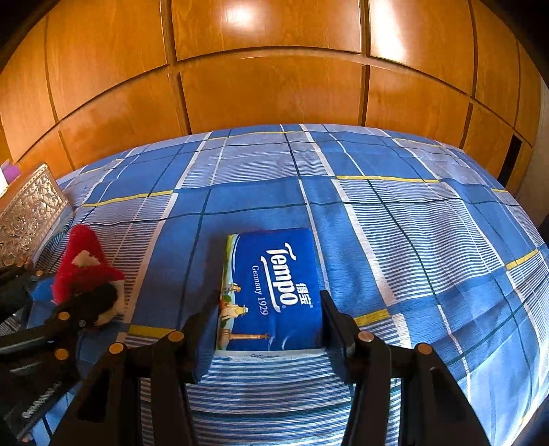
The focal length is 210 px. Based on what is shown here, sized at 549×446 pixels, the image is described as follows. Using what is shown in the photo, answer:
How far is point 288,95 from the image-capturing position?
350 millimetres

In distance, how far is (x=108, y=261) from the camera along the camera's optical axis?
148 millimetres

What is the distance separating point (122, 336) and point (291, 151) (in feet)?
0.91

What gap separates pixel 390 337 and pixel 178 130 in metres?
0.49

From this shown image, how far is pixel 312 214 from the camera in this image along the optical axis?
0.18 meters

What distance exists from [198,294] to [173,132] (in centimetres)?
40.6

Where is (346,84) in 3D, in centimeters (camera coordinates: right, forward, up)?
(15.8, 32.9, 32.0)

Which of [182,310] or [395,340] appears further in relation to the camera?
[182,310]

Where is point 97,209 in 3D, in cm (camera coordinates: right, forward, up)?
(-22.6, 20.6, 4.0)

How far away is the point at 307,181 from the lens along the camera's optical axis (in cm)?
21.5

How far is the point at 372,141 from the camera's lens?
0.30m

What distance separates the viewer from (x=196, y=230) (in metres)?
0.17

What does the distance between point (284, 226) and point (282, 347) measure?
0.336ft

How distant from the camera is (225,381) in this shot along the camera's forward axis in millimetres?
89

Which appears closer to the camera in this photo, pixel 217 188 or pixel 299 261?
pixel 299 261

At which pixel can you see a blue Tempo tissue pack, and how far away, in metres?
(275, 284), 0.102 metres

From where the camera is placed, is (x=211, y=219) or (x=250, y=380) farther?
(x=211, y=219)

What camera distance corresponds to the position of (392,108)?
1.166ft
